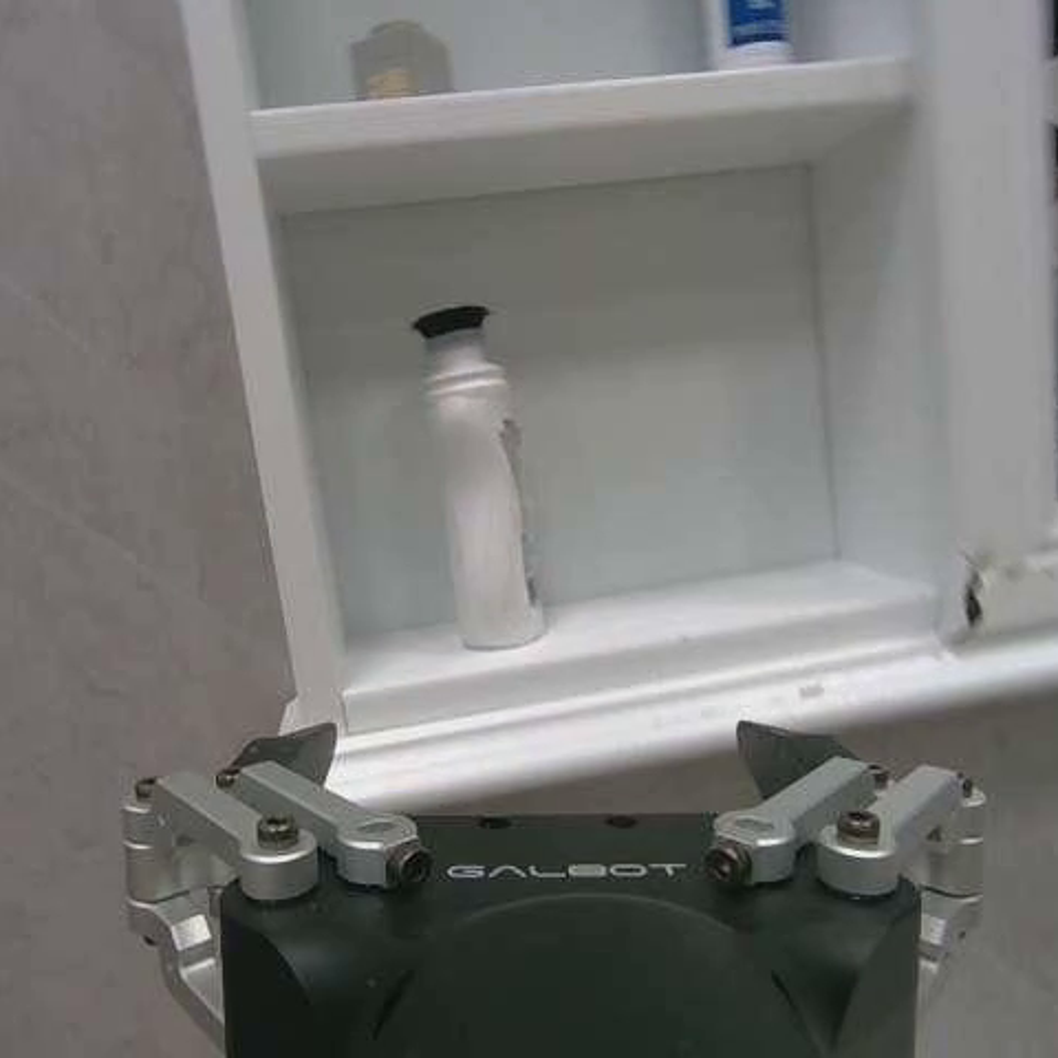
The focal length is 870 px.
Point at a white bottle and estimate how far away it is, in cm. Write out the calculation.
Pixel: (483, 488)
Opposite edges: (453, 306), (504, 646)
Span in pixels = √((504 − 453)² + (646 − 306)²) = 344 px
True span ≈ 15.6 cm
Depth = focal length × true span / span in pixels = 870 × 15.6 / 344 = 39.5 cm
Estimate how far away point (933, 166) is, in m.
0.361
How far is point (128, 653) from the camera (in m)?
0.453
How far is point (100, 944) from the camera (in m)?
0.472
